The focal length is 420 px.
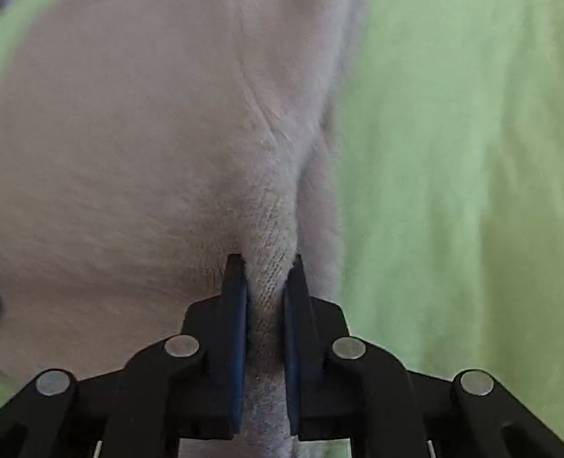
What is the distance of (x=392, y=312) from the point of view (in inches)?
6.37

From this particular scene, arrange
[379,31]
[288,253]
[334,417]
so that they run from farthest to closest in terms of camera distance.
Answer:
[379,31]
[288,253]
[334,417]

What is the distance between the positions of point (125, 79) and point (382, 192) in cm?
12.4

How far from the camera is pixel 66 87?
169 millimetres

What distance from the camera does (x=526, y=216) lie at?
0.16 m

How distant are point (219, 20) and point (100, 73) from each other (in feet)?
0.20

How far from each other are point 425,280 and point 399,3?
16.7 centimetres

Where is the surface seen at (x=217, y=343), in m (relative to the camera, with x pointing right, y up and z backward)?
(-0.013, -0.025, -0.086)

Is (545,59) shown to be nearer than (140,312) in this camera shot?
No

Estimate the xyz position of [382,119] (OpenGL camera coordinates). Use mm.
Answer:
(49, 52, -195)

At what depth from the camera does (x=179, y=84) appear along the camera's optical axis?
0.16 m

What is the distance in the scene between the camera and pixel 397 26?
0.21 meters

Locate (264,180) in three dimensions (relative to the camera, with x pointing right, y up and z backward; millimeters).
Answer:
(-5, 15, -126)

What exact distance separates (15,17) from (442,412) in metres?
0.61

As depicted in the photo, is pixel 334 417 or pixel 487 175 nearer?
pixel 334 417

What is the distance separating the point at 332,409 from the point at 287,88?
0.363 feet

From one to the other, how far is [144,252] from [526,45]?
0.717 feet

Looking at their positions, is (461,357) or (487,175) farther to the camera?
(487,175)

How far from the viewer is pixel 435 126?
0.19 metres

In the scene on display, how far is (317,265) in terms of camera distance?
0.15 meters

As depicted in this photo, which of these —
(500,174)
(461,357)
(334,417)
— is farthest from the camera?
(500,174)

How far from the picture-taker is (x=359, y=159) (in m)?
0.19

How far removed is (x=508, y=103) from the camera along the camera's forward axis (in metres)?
0.18
